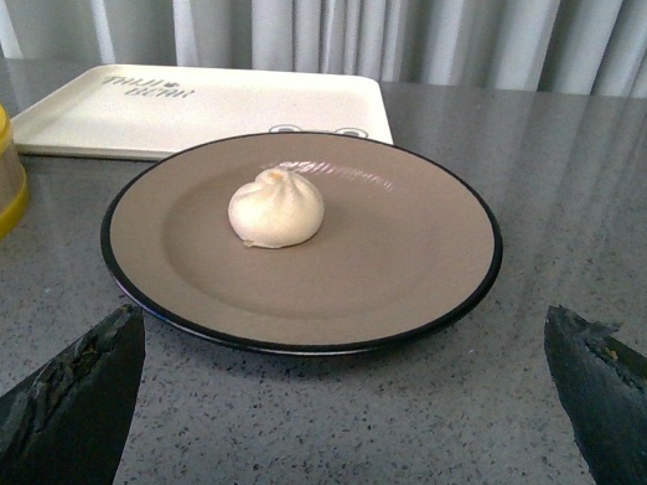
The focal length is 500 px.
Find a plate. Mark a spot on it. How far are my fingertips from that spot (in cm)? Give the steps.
Where the fingertips would meet: at (333, 320), depth ≈ 10.0 cm
Plate: at (402, 256), depth ≈ 29.5 cm
Forward = object depth − fingertip depth = 29.5 − 10.0 = 19.5 cm
Right of the fingertips ≈ 5.6 cm
Down from the fingertips ≈ 0.5 cm
Straight-line distance = √(forward² + right² + down²) = √(19.5² + 5.6² + 0.5²) = 20.3 cm
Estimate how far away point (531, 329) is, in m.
0.278
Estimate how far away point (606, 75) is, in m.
0.668
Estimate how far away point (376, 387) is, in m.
0.240
